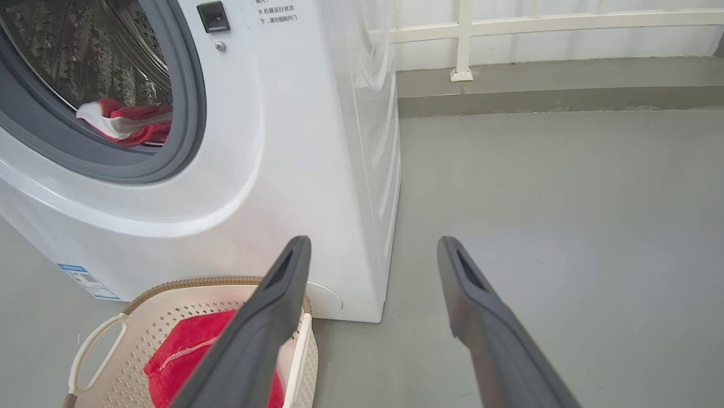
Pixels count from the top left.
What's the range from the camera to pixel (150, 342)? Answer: 0.478 m
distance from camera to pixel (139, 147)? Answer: 0.438 m
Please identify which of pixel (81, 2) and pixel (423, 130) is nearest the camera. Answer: Pixel (81, 2)
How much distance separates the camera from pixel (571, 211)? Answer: 0.657 m
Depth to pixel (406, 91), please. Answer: 1.049 m
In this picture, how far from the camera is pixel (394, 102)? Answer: 0.628 m
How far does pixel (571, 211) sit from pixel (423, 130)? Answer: 0.477 m
